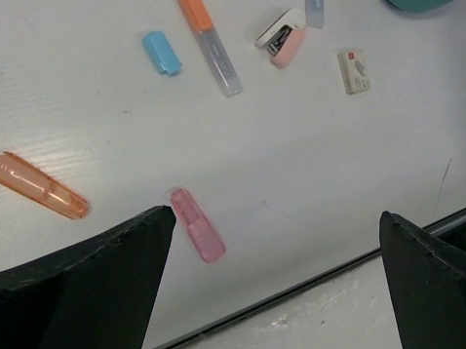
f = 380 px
Input: does the gripper need to shift right to line up with the blue cap @ [156, 45]
A) No
B) Yes
Output: A
Input: How much left-right adjustment before the fingers are lined up with the orange highlighter @ [190, 3]?
A) 101 mm to the right
B) 101 mm to the left
Output: B
Input: Is the small white box @ [351, 58] to the gripper's left or to its right?
A) right
B) left
Output: A
Input: Q: lateral offset of the pink highlighter @ [206, 239] from the end effector's fingertips.
A) 83 mm to the left
B) 83 mm to the right
Output: A
